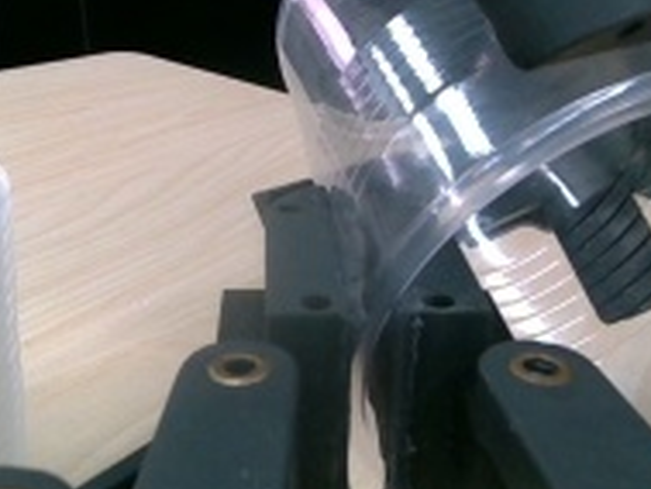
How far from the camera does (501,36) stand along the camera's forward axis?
0.258 ft

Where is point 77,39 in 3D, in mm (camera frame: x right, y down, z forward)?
(-440, -364, 1282)

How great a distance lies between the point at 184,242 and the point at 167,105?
211 millimetres

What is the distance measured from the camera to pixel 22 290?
0.291m

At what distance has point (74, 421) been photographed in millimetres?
231

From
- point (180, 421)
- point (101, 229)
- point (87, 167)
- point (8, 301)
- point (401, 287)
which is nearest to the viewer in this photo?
point (180, 421)

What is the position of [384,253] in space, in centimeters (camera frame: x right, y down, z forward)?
(0.7, 0.1, 8.7)

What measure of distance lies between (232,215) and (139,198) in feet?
0.166

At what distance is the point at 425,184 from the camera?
8.6 centimetres

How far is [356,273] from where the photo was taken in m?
0.091

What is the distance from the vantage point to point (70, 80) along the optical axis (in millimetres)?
556

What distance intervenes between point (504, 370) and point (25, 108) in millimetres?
479

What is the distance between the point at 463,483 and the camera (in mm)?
82

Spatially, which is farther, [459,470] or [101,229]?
[101,229]

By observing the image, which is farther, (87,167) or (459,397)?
(87,167)

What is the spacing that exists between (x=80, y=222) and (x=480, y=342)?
302mm

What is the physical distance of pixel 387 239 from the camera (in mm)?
88

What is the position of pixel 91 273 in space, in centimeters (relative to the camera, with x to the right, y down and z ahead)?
(-9.9, 1.2, 31.0)

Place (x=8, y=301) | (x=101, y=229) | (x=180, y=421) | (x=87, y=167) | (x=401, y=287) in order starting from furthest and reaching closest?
(x=87, y=167) > (x=101, y=229) > (x=8, y=301) > (x=401, y=287) > (x=180, y=421)

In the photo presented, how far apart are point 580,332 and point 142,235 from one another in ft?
0.743

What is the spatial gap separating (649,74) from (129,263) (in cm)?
27.2

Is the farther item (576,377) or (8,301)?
(8,301)

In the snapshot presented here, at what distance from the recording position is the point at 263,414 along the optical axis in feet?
0.215
